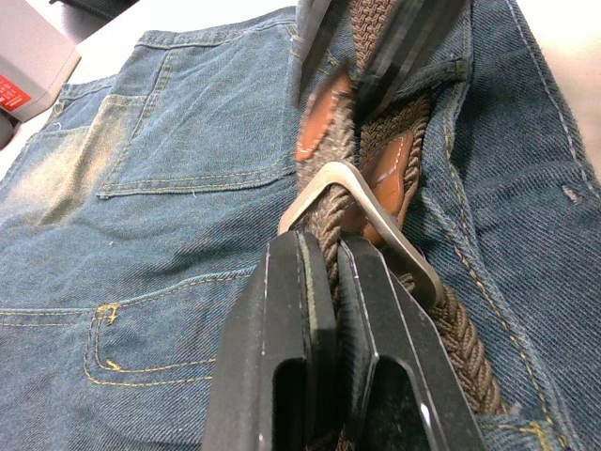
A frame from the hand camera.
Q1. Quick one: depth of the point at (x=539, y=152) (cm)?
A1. 12.2 cm

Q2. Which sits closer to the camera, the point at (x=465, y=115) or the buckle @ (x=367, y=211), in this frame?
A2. the buckle @ (x=367, y=211)

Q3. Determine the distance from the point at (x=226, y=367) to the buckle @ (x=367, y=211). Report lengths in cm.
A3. 5.2 cm

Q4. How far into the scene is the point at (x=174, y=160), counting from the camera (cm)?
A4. 24.0 cm

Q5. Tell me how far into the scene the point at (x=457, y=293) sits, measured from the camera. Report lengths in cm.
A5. 10.8 cm

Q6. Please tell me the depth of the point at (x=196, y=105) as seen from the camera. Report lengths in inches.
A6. 10.4 in

